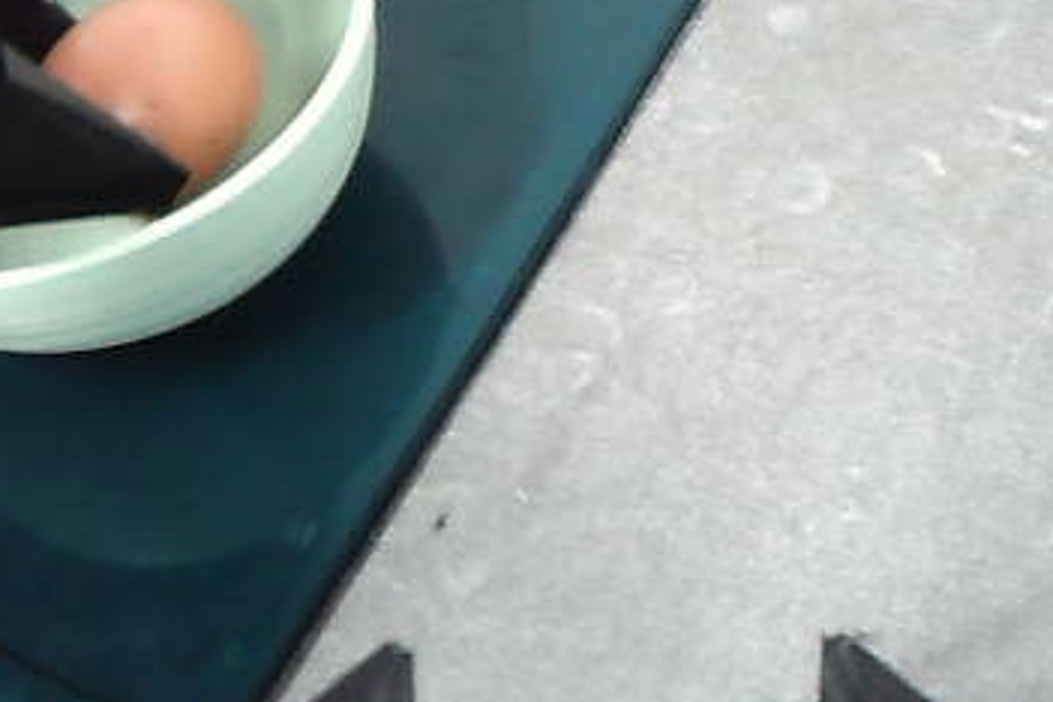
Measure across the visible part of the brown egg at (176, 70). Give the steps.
Real size ≈ 3.9 cm
Edge pixels: (102, 6), (246, 132)
Size in pixels = √((246 - 102)² + (132 - 6)²) = 191 px
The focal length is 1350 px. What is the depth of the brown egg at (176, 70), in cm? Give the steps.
Distance = focal length · real size / size in pixels = 1350 · 3.9 / 191 = 27.6 cm
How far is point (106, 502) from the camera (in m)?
0.283
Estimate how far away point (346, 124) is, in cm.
26.7
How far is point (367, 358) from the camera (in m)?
0.299
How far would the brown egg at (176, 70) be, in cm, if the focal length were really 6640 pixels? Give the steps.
Distance = focal length · real size / size in pixels = 6640 · 3.9 / 191 = 135.6 cm
